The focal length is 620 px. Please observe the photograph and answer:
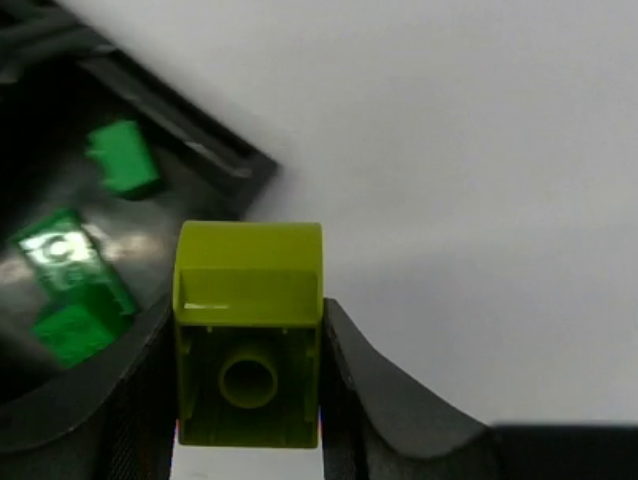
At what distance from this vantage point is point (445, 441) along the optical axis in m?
0.070

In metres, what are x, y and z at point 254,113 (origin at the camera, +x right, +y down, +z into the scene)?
(-0.035, -0.069, 0.337)

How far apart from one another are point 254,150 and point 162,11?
0.326 feet

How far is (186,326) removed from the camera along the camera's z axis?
0.128 m

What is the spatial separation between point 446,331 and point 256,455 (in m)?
0.123

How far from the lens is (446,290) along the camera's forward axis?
0.349 m

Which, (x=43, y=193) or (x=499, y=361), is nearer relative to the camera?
(x=43, y=193)

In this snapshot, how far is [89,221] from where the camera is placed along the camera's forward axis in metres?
0.320

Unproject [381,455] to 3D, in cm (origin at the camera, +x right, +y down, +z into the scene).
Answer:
(0.6, 2.2, 6.4)

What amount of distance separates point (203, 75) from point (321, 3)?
78 mm

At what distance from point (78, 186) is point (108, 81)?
0.209 feet

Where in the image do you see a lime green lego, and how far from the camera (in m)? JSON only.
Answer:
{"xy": [248, 332], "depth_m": 0.128}

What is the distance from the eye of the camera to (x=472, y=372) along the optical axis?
348 millimetres

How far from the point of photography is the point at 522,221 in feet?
1.172

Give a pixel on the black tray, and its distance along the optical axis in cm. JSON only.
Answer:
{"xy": [196, 134], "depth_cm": 29.6}

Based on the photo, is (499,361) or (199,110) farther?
(499,361)

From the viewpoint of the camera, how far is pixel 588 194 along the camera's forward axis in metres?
0.364

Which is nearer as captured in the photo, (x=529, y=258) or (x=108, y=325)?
(x=108, y=325)

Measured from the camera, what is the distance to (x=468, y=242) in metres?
0.352
